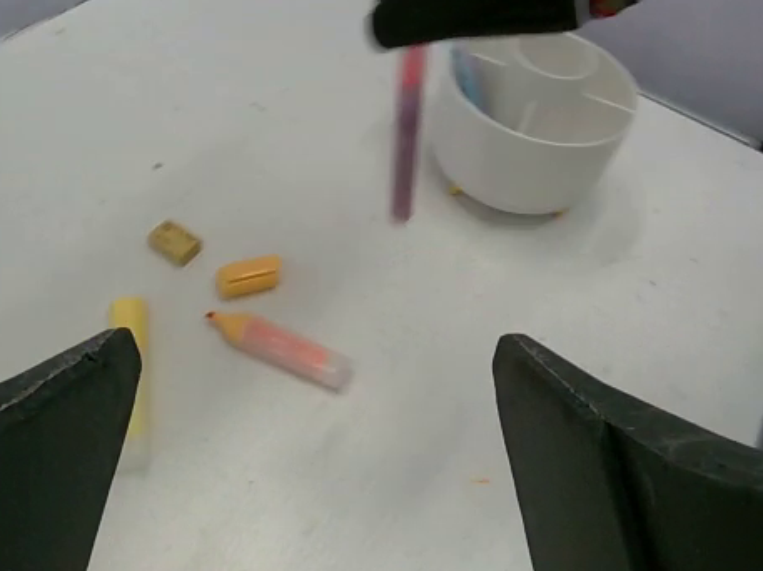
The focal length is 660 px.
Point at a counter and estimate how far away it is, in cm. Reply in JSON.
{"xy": [32, 151], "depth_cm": 52.9}
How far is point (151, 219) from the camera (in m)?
0.50
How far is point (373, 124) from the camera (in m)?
0.59
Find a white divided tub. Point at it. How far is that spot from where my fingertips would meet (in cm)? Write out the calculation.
Where the fingertips would meet: at (312, 347), depth ≈ 14.9 cm
White divided tub: at (533, 176), depth ≈ 48.5 cm
Forward = object depth − fingertip depth = 48.5 − 14.9 = 33.6 cm
Right of the fingertips ≈ 15.1 cm
Down from the fingertips ≈ -8.9 cm
Distance = √(forward² + right² + down²) = √(33.6² + 15.1² + (-8.9)²) = 37.9 cm
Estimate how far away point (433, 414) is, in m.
0.43
